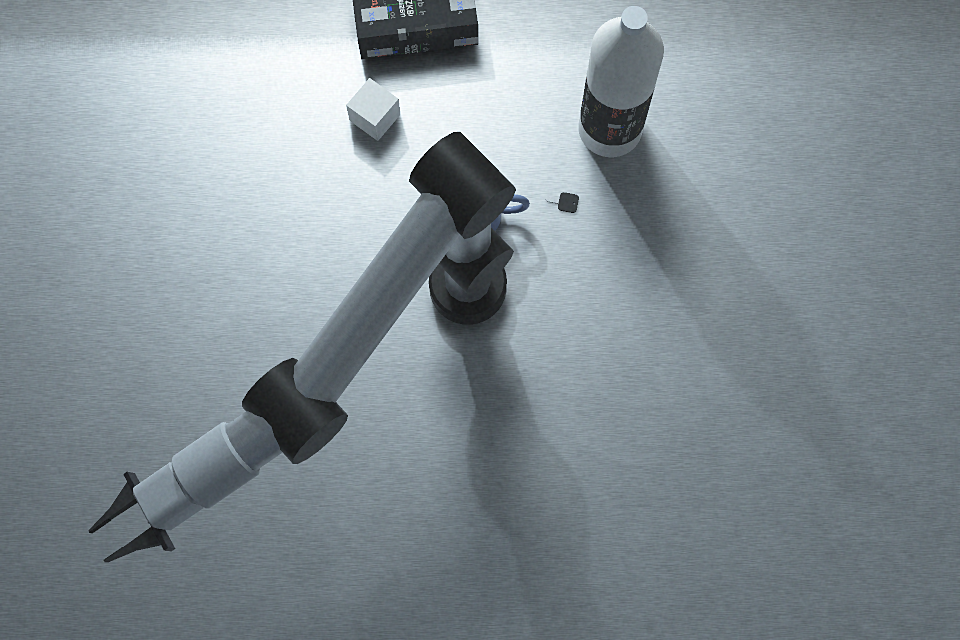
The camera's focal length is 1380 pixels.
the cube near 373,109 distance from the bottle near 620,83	0.36 m.
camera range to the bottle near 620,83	1.67 m.
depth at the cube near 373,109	1.85 m.
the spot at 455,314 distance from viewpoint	1.79 m.
